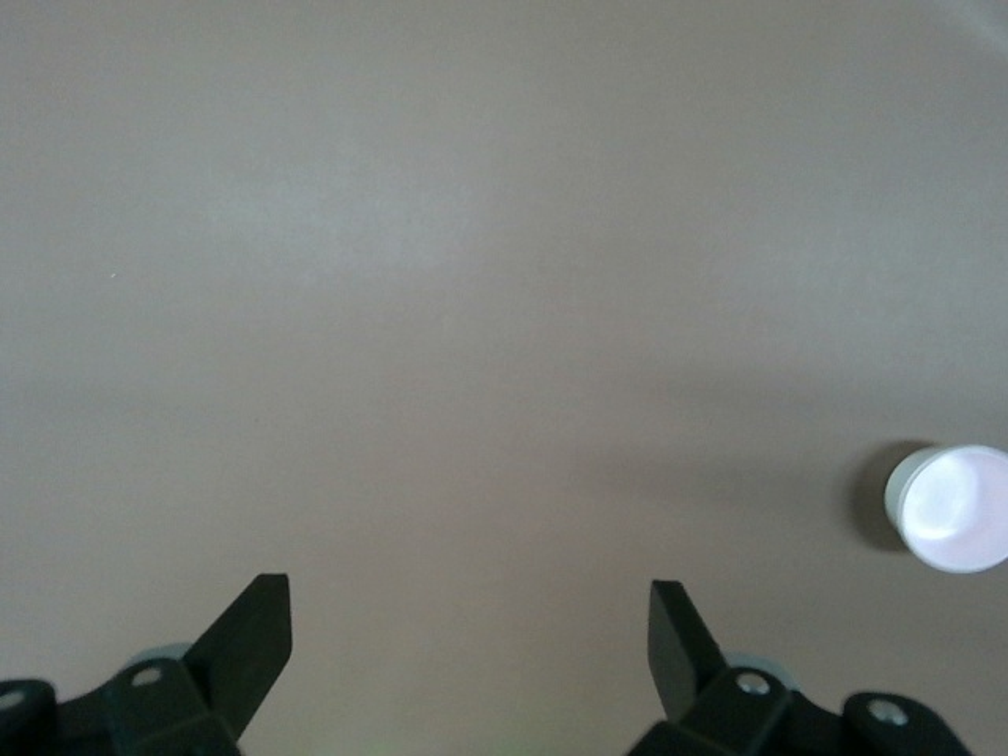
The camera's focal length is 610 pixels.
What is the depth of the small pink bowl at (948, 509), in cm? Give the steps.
Real span ≈ 12.0 cm
Edges: (945, 448), (945, 572)
Span in pixels = 572 - 448 = 124 px
Depth = focal length * real span / span in pixels = 610 * 12.0 / 124 = 59.0 cm
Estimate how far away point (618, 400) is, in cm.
61.6
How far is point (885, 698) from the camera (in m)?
0.10
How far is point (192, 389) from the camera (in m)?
0.64
